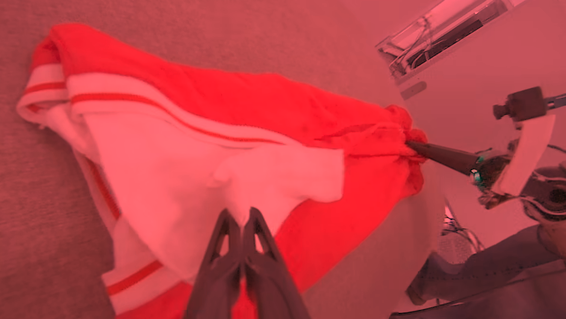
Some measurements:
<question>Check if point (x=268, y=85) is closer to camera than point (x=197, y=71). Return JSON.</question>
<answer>{"answer": false}</answer>
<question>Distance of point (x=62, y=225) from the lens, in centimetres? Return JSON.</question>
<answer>{"answer_cm": 11.3}</answer>
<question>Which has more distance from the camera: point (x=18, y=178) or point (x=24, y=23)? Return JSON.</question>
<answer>{"answer": "point (x=24, y=23)"}</answer>
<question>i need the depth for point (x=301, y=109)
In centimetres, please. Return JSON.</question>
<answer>{"answer_cm": 26.4}</answer>
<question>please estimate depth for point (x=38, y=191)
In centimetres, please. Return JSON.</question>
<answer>{"answer_cm": 11.1}</answer>
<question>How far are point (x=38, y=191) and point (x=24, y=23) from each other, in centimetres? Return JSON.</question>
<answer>{"answer_cm": 8.9}</answer>
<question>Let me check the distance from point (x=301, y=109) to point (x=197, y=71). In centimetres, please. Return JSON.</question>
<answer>{"answer_cm": 10.4}</answer>
